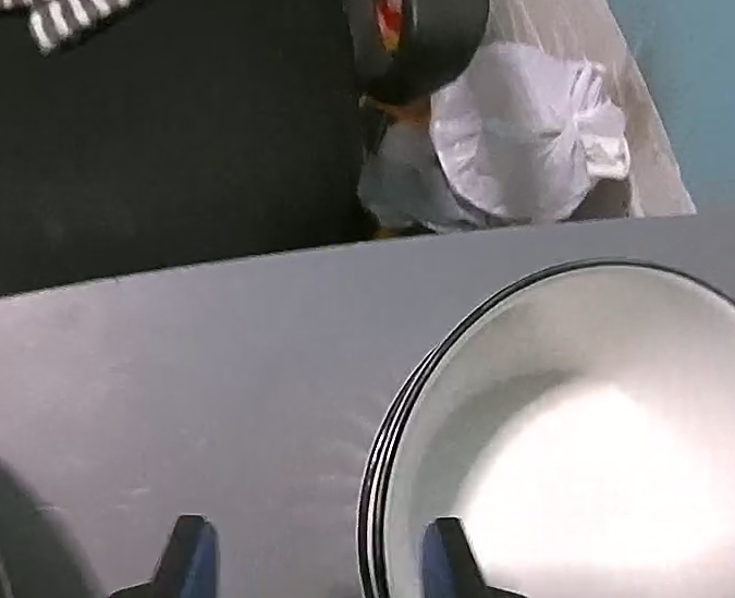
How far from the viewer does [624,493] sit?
168mm

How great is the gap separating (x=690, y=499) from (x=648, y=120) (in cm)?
55.6

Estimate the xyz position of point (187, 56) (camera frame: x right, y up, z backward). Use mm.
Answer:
(-134, 189, -478)

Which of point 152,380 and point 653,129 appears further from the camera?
point 653,129

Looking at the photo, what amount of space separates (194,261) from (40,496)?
0.29 m

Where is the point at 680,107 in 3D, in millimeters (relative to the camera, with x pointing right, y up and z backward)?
(300, 187, -575)

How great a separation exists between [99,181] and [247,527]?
33.6cm

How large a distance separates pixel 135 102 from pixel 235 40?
0.09 metres

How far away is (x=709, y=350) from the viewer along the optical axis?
0.484 feet

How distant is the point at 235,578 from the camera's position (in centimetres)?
17.8

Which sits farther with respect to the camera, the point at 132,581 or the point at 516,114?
the point at 516,114

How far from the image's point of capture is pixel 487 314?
13.1cm

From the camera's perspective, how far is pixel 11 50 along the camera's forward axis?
461 millimetres

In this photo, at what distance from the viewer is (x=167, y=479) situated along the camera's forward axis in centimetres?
18.4

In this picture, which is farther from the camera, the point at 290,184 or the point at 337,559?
the point at 290,184

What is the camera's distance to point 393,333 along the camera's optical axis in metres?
0.21

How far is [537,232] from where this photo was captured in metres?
0.23

